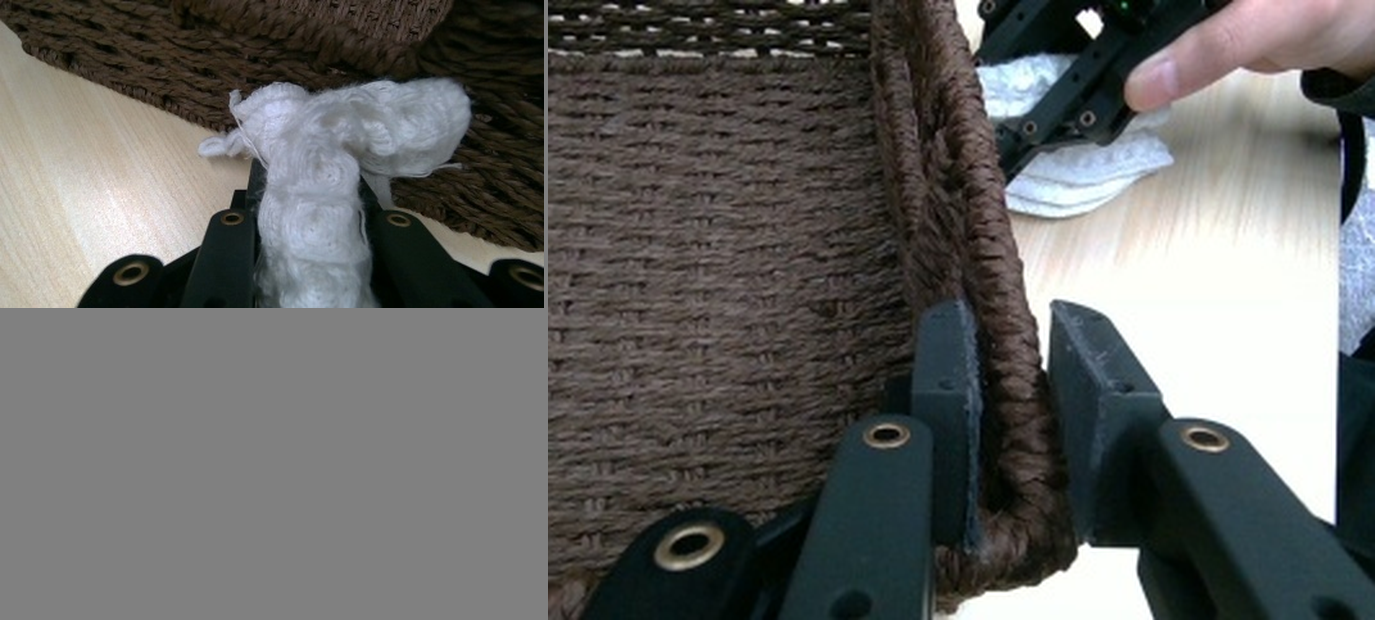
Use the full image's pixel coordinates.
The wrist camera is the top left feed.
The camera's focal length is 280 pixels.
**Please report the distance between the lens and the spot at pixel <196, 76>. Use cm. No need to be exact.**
11 cm

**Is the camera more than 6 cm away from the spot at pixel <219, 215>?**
Yes

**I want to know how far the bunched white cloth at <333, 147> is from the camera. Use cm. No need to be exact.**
7 cm

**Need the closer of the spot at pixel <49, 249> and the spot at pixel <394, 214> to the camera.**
The spot at pixel <394, 214>

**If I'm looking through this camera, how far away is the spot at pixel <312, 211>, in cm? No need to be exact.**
6 cm

